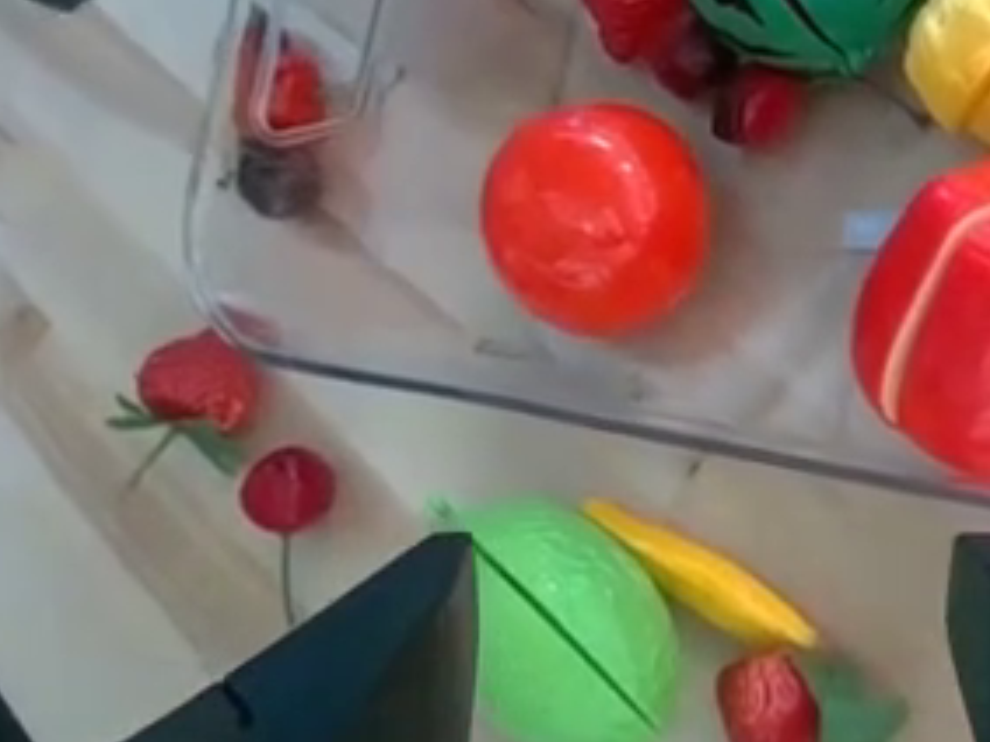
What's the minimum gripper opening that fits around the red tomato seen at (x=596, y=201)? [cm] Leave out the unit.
5.2
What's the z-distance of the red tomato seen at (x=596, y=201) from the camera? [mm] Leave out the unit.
256
